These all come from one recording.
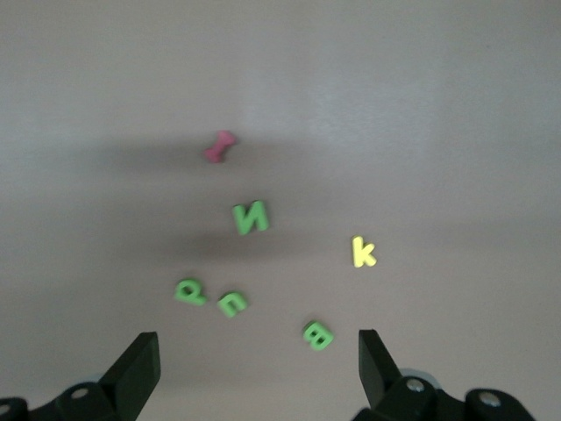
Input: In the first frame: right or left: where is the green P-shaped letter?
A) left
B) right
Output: A)
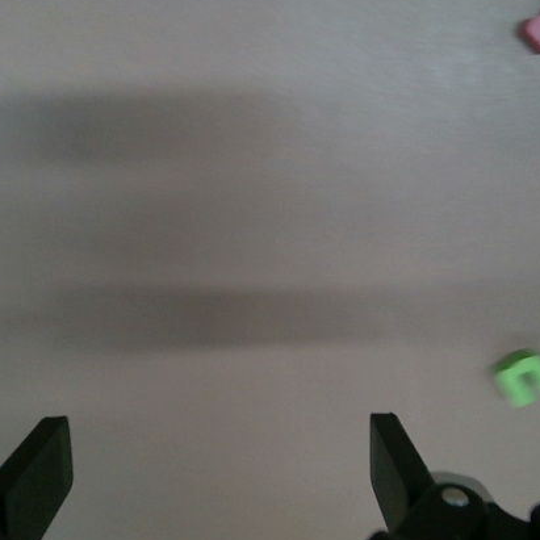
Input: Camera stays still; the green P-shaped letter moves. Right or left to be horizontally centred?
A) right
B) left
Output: B)
